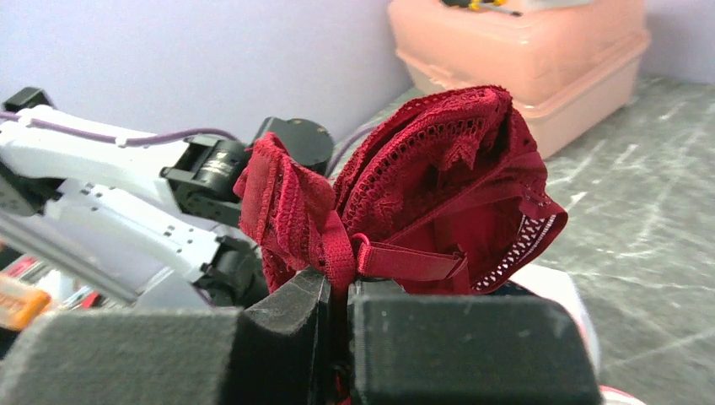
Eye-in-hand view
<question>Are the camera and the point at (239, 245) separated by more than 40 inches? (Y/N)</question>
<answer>N</answer>
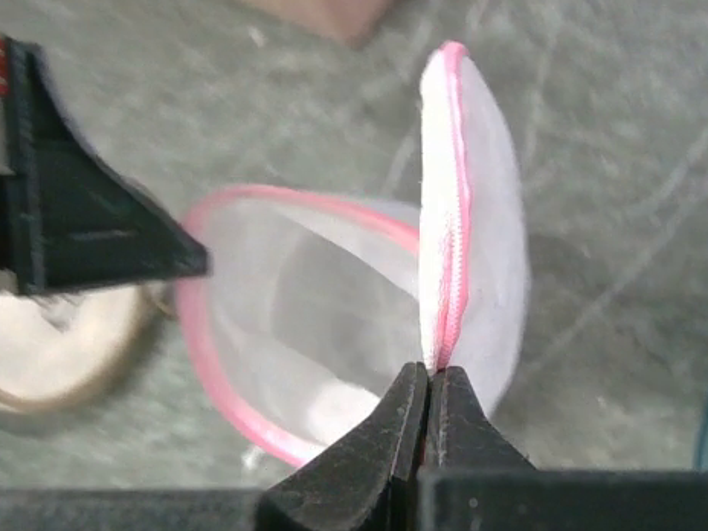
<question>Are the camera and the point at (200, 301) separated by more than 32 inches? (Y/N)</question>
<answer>N</answer>
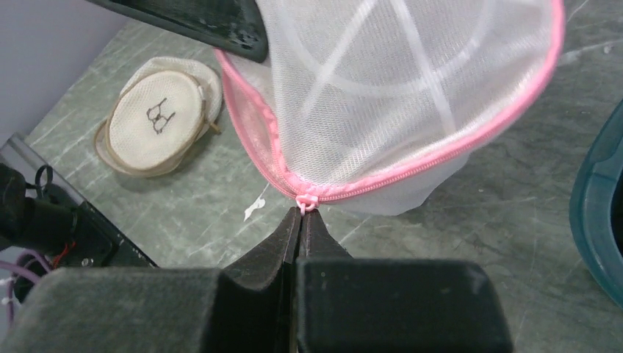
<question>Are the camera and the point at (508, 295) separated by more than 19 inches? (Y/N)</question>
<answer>N</answer>
